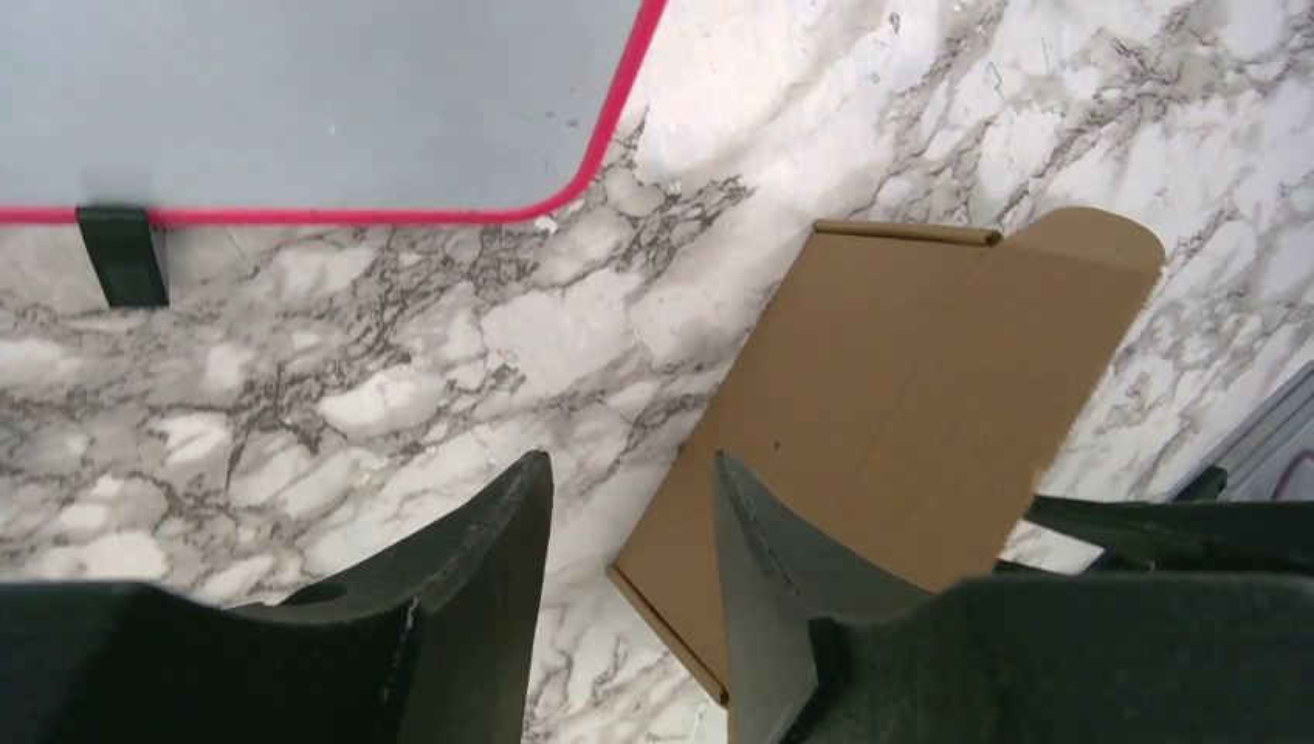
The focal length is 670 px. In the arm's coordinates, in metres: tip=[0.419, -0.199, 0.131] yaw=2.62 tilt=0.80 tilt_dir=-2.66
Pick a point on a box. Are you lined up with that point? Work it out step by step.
Box: pixel (914, 403)
Spot straight below the gripper: (490, 371)
Offset right in the picture ≈ 0.114 m
Offset up in the picture ≈ -0.006 m
Picture right, in the arm's axes = (cos(yaw), sin(yaw)) = (cos(2.62), sin(2.62)) = (-0.867, 0.498)
Picture up, in the arm's axes = (-sin(yaw), cos(yaw)) = (-0.498, -0.867)
Move = offset right × picture right + offset up × picture up = 0.114 × (-0.867, 0.498) + (-0.006) × (-0.498, -0.867) = (-0.096, 0.062) m
Goal = tip + move = (0.419, -0.199) + (-0.096, 0.062) = (0.323, -0.137) m
Length of the move = √((-0.096)² + 0.062²) = 0.114 m
Lined up (within 0.02 m)? 0.114 ≥ 0.02, so no
